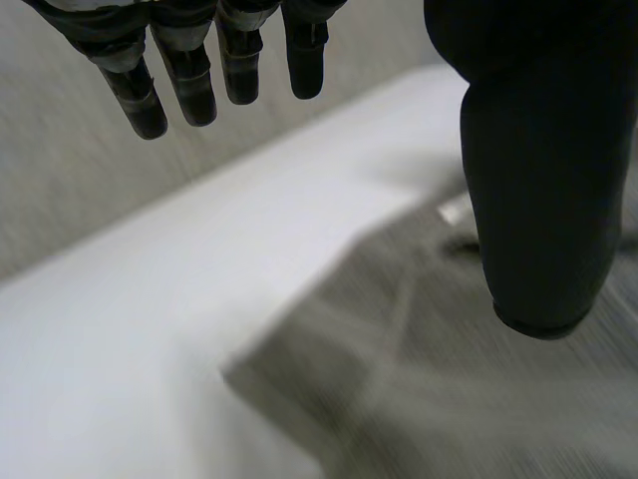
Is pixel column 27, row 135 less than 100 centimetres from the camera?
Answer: yes
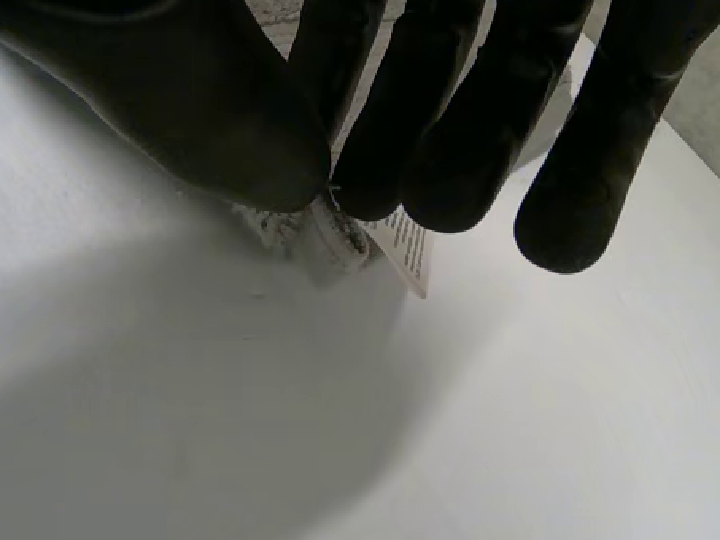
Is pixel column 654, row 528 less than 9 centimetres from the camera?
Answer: no
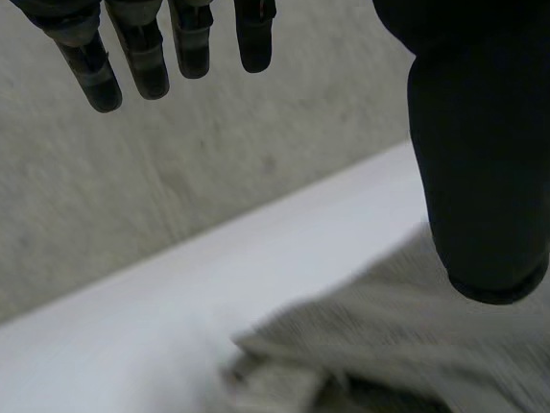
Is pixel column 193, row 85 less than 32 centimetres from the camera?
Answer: no
